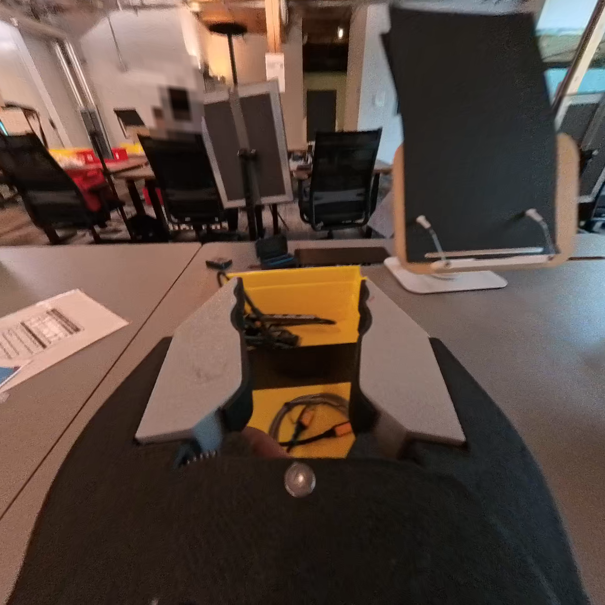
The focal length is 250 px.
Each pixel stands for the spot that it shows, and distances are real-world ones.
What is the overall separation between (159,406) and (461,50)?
2.264ft

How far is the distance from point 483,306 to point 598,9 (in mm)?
6562

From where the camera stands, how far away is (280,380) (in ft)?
1.071

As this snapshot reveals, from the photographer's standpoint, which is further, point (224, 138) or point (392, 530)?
point (224, 138)

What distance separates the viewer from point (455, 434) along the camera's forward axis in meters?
0.062

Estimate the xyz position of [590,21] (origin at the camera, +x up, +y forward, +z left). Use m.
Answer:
(4.160, 3.763, -4.272)

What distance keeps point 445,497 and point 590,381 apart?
1.552 ft

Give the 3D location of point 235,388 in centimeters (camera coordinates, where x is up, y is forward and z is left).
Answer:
(-2.4, 7.2, 1.9)

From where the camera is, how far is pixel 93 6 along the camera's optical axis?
13.635 ft

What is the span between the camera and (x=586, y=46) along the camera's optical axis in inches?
150.68

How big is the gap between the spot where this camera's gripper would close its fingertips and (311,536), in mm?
122

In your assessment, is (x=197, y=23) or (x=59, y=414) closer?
(x=59, y=414)

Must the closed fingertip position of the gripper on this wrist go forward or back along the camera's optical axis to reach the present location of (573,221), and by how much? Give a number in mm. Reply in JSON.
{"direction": "forward", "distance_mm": 313}

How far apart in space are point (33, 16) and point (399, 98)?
733.9 cm

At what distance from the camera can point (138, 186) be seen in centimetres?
339.1

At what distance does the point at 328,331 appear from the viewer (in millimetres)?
431

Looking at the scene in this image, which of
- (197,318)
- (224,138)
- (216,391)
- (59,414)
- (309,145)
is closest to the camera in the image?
(216,391)

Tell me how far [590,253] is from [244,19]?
6.925m

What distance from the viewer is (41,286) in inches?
22.30

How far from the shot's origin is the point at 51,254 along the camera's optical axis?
710 mm

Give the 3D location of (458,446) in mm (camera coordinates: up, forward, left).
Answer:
(-34, 60, -37)

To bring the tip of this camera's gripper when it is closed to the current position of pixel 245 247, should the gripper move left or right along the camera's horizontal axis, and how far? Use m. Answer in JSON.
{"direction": "left", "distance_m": 0.165}

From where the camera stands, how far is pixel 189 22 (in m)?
4.679

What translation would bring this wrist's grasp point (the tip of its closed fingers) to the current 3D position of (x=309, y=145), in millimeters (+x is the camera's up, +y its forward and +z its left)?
(1459, 2233, -67)

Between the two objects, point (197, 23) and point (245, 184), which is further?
point (197, 23)

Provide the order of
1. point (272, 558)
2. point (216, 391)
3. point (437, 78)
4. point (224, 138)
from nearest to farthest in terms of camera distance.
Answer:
point (272, 558), point (216, 391), point (437, 78), point (224, 138)

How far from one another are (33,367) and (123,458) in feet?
1.577
